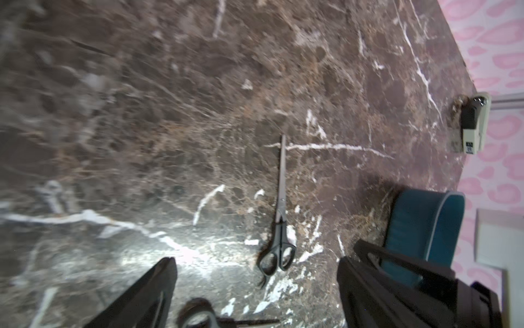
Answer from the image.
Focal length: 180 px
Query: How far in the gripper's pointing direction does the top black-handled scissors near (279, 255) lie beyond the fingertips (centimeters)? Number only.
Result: 9
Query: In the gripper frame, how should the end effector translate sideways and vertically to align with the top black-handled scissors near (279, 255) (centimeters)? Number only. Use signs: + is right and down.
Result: (3, 10)
